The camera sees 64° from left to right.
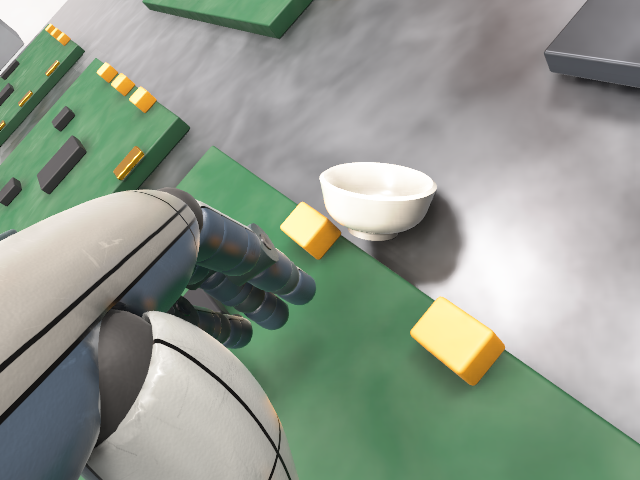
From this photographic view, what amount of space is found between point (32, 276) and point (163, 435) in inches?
1.18

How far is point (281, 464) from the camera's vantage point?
0.09 m

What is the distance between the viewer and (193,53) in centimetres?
61.7

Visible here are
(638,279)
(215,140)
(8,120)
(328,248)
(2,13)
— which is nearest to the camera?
(638,279)

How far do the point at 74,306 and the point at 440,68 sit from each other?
0.996 ft

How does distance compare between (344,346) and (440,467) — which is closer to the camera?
(440,467)

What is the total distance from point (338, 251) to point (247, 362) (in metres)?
0.07

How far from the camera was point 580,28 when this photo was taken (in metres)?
0.25

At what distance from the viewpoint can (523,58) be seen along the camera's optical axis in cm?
29.0

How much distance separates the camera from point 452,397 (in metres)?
0.19

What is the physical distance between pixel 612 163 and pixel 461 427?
0.440ft

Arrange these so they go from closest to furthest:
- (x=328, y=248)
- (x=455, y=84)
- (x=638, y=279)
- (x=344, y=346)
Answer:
1. (x=638, y=279)
2. (x=344, y=346)
3. (x=328, y=248)
4. (x=455, y=84)

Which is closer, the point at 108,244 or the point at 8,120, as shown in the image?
the point at 108,244

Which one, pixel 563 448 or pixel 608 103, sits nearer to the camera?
pixel 563 448

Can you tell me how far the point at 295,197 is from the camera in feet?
1.13

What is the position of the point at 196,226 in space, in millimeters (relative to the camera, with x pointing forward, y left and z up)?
(121, 29, 3)

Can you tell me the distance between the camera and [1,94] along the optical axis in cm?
110.2

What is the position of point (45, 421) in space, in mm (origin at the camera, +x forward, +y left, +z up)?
(61, 33, -22)

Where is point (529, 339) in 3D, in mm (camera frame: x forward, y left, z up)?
(205, -84, -40)

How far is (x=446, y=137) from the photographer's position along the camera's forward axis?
0.29 meters

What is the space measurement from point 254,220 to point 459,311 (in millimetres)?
170

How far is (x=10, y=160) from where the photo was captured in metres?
0.79

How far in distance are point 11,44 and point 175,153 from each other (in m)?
1.39
